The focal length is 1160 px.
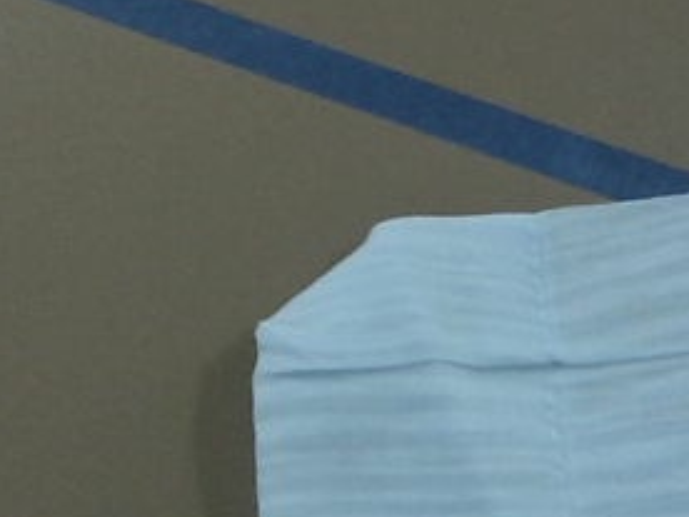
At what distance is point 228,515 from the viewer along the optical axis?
0.175 m

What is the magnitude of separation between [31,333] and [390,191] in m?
0.063

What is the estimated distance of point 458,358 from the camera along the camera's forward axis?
0.183 metres

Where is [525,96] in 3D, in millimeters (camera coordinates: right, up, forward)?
(32, 29, 205)

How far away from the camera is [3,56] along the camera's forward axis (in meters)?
0.198

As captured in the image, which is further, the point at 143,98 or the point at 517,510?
the point at 143,98

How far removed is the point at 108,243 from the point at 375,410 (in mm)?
51

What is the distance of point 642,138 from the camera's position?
0.669 ft

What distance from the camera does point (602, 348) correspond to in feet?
0.614

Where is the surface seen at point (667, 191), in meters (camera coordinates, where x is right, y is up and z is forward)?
(0.055, 0.012, 0.201)

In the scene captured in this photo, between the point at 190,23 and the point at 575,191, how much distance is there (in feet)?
0.240

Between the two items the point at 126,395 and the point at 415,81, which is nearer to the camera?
the point at 126,395

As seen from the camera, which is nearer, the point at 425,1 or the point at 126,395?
the point at 126,395

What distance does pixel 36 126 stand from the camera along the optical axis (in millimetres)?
194

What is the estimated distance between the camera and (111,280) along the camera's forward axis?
0.186m

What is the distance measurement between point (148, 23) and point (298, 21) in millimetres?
27

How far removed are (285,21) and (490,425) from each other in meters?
0.080

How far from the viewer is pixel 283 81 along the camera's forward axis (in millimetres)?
201

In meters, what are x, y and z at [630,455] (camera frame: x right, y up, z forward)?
(0.044, -0.030, 0.182)

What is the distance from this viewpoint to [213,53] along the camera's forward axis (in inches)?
7.95

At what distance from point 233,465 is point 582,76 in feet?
0.302
